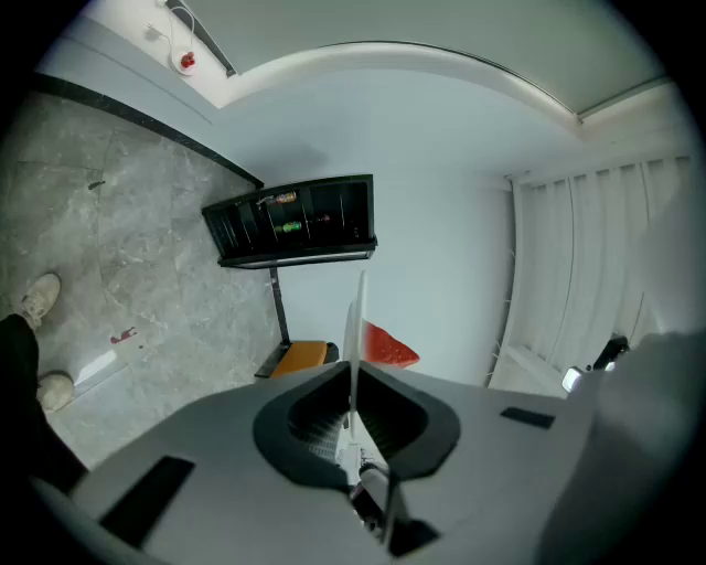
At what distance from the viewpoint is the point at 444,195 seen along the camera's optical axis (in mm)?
1370

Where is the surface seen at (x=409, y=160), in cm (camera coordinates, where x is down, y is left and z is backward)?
(-100.5, -47.0, -115.7)

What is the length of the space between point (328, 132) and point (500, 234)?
1.843 m

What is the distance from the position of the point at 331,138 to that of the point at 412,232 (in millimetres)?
1024

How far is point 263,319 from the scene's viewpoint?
59.64 inches

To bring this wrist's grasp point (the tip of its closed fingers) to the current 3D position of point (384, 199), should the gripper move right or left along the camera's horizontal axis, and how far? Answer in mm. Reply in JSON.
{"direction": "right", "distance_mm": 285}

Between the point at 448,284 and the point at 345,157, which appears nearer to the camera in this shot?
the point at 345,157

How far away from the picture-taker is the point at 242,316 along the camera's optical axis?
1.207 metres

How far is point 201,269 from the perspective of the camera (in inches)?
32.40

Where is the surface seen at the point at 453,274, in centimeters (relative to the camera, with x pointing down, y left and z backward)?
(-7.9, -100.7, -151.0)

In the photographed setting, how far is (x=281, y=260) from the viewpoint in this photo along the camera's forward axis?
1284 millimetres

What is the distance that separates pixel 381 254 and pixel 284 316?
1244 millimetres

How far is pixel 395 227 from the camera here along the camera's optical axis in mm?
1480

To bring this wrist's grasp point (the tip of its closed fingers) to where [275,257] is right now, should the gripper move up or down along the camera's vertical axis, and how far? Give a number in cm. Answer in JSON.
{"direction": "up", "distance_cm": 20.2}

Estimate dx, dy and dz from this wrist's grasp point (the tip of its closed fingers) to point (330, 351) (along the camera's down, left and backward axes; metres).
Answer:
(0.703, 0.252, -1.617)

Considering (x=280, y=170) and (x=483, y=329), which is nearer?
(x=280, y=170)

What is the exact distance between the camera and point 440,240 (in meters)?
1.461

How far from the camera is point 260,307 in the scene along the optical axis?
149.3 cm

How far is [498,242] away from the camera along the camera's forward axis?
140.0 cm

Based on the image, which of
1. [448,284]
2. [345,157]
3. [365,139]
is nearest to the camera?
[365,139]

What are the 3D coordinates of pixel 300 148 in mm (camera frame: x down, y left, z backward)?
(-930, 362, -946)

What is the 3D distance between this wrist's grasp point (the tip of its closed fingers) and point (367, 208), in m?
0.841

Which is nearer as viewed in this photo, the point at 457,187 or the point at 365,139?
the point at 365,139

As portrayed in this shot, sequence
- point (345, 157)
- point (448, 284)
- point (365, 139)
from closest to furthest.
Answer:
point (365, 139), point (345, 157), point (448, 284)

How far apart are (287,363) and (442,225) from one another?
6.698 ft

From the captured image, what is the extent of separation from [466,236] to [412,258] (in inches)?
23.80

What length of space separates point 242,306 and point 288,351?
76.6 centimetres
